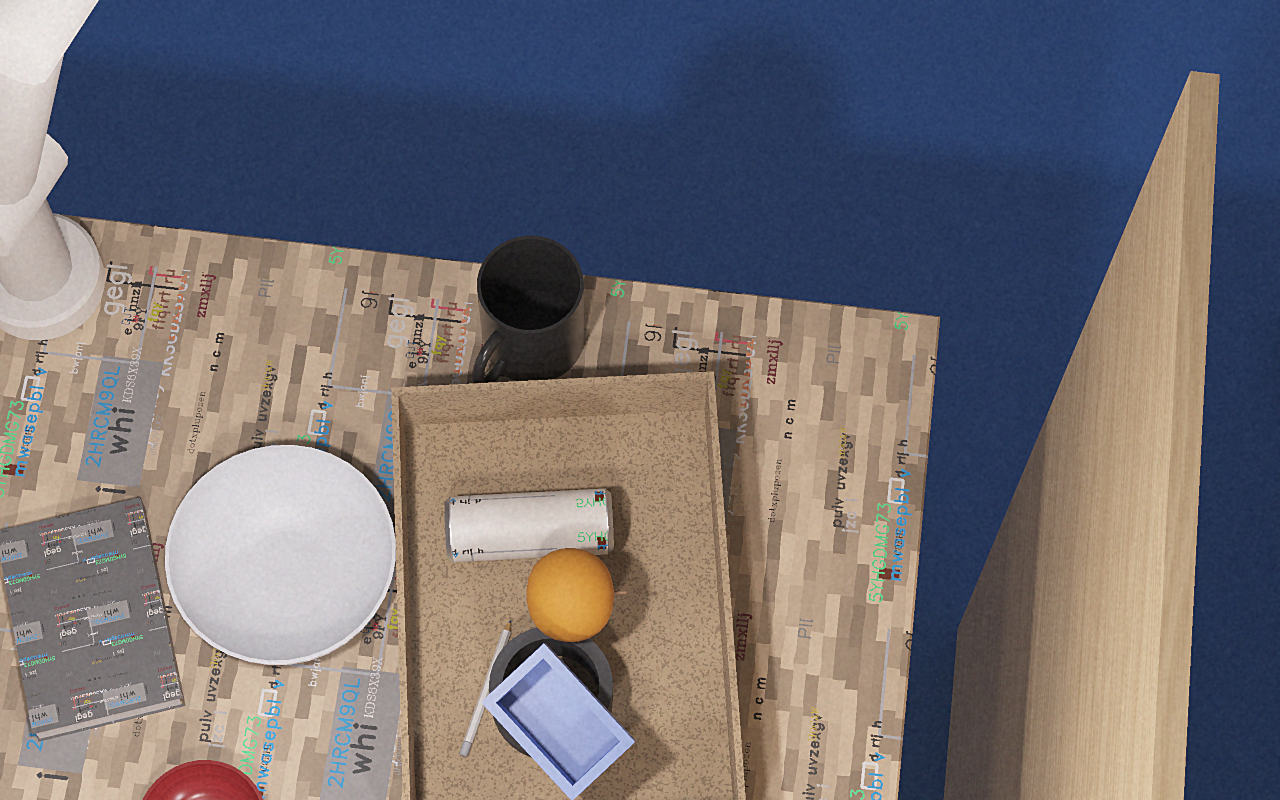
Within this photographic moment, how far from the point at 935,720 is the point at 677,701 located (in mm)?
989

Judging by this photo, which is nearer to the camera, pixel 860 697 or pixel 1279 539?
pixel 860 697

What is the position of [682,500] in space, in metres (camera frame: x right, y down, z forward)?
(0.035, 0.082, 2.250)

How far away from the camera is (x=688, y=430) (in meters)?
2.27

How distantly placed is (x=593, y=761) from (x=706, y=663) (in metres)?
0.14

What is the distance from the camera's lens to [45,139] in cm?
211.4

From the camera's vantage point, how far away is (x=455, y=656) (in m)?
2.20

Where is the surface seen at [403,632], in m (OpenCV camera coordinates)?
(-0.184, 0.181, 2.132)

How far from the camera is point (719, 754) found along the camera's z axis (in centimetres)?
217.3

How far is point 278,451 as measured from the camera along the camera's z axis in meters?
2.21

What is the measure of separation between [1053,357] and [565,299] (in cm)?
112.6

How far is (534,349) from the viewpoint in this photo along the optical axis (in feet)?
7.28

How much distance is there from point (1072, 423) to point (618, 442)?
1.277 feet

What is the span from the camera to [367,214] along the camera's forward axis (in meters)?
3.34

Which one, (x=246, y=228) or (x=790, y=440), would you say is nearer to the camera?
(x=790, y=440)

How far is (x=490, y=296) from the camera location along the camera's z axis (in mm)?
2275

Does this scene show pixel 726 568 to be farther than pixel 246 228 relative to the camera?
No

